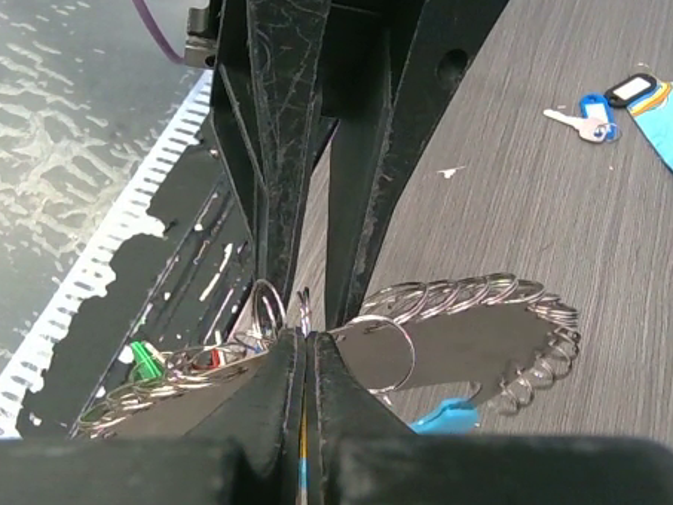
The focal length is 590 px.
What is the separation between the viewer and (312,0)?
0.434 feet

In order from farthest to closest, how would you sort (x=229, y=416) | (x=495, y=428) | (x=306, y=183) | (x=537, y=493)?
(x=495, y=428)
(x=306, y=183)
(x=229, y=416)
(x=537, y=493)

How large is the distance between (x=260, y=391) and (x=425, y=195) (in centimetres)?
37.2

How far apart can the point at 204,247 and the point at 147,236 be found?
0.044 metres

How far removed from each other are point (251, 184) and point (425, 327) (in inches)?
2.76

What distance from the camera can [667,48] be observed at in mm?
536

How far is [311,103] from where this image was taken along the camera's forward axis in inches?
5.70

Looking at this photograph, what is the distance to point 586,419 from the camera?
369 millimetres

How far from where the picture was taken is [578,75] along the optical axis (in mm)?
520

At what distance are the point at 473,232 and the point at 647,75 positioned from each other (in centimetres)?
22.6

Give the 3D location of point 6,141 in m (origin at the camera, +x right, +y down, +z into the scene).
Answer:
(-0.276, -0.093, 0.478)

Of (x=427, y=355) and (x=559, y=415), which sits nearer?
(x=427, y=355)

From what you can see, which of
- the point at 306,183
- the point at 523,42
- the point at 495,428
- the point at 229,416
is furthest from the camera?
the point at 523,42

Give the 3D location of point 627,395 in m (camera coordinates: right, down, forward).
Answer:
(0.187, 0.092, 0.377)

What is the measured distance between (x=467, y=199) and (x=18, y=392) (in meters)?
0.347

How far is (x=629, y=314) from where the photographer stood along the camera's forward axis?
406mm

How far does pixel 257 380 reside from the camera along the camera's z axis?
4.14 inches

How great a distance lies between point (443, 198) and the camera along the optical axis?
454 mm

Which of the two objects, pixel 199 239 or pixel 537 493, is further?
pixel 199 239

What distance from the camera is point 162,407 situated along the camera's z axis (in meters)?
0.157

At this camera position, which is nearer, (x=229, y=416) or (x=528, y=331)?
(x=229, y=416)

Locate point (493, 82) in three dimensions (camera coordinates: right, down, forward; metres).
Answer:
(0.136, -0.147, 0.515)

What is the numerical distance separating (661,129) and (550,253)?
15.7 cm
